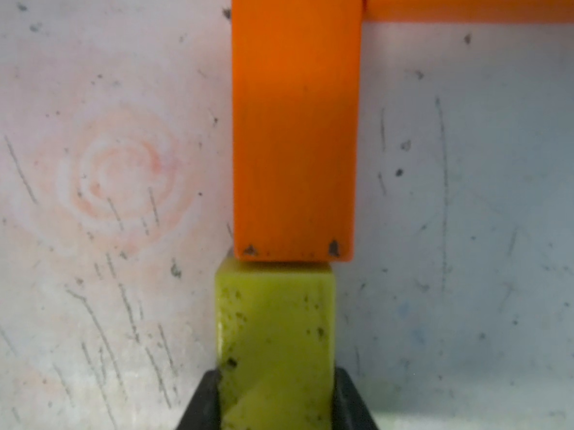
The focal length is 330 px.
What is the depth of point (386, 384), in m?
0.10
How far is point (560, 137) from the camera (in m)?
0.09
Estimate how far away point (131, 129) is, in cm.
9.0
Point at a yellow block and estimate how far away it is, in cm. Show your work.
Location: (274, 300)
Opposite edges: (219, 366), (333, 366)
Size in the image = 333 - 219 = 114 px
True size ≈ 2.7 cm
Distance = focal length * true size / size in the image = 330 * 2.7 / 114 = 7.8 cm
